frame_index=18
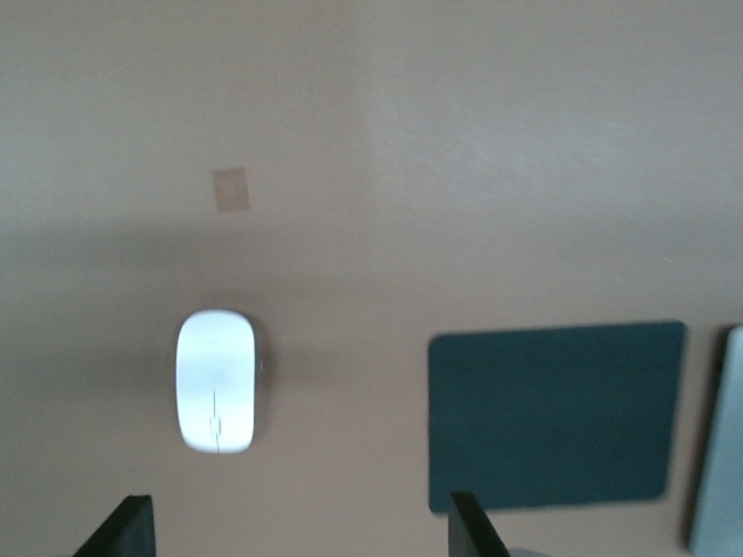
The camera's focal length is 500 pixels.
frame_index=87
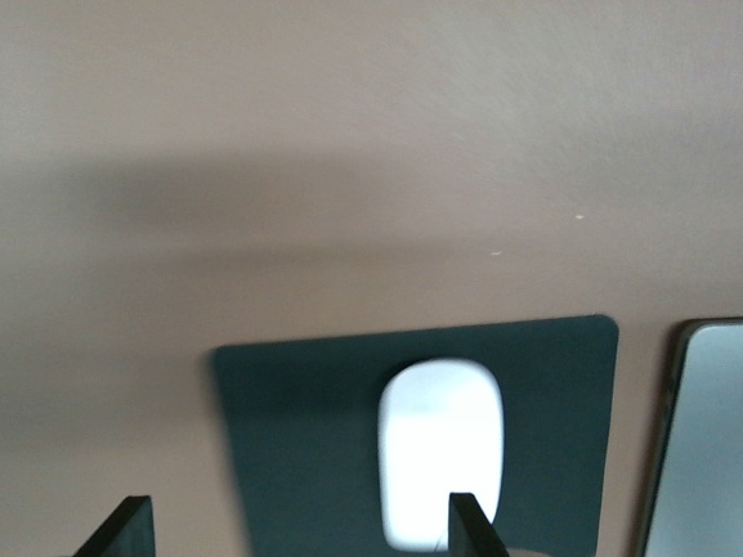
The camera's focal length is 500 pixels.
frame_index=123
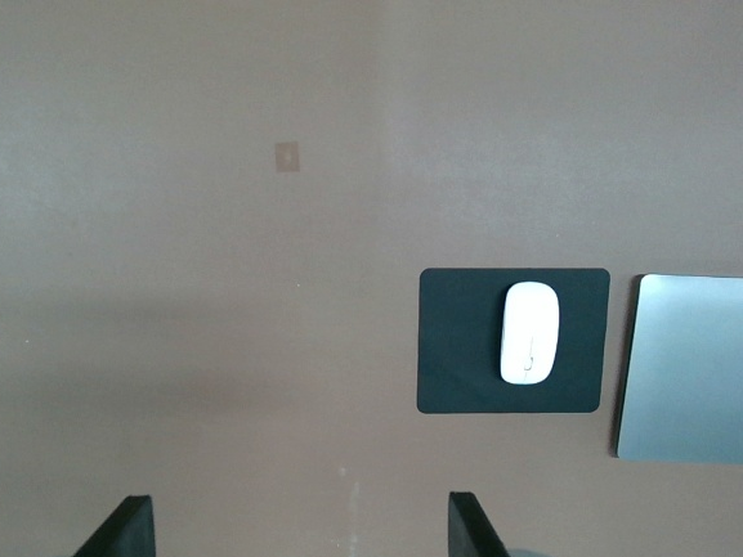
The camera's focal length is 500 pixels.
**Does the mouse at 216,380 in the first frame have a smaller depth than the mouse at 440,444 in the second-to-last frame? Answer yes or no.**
no

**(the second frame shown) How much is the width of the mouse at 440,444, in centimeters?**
6.7 centimeters

